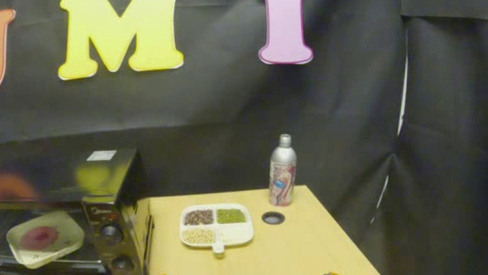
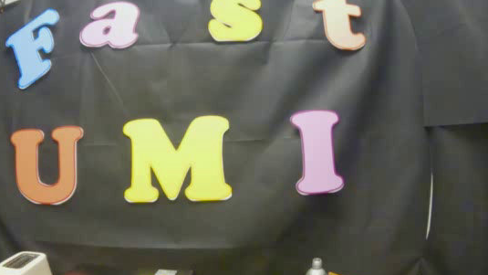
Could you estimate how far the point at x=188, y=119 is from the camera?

0.898 m

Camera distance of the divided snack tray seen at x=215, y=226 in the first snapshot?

0.593 m

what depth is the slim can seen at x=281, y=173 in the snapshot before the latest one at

0.677 m

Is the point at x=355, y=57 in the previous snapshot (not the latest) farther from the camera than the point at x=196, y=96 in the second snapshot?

no

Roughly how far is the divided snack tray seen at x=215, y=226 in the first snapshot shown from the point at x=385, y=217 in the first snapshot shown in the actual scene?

0.661 m

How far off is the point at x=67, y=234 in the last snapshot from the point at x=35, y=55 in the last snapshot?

0.748 m

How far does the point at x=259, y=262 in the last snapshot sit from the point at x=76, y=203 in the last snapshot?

0.627 m

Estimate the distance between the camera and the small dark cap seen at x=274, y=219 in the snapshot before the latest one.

0.639 m

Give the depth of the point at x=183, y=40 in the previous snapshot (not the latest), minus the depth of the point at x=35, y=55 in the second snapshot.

-0.150 m

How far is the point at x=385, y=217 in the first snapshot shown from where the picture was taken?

0.914 m

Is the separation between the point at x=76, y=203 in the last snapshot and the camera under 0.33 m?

no

